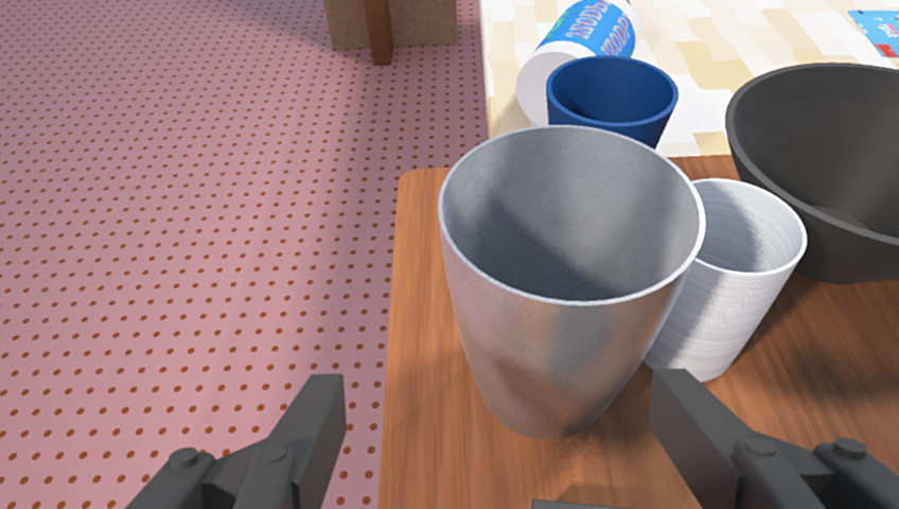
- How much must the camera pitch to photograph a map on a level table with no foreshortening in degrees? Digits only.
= 42
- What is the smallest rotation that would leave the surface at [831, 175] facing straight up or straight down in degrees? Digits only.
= 57
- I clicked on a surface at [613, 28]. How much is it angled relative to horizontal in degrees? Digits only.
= 36
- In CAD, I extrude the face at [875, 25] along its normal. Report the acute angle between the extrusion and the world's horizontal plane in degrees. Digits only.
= 90
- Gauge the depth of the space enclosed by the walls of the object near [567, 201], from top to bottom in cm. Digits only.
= 12
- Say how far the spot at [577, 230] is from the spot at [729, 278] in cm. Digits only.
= 7
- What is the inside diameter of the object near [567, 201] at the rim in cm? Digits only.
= 9
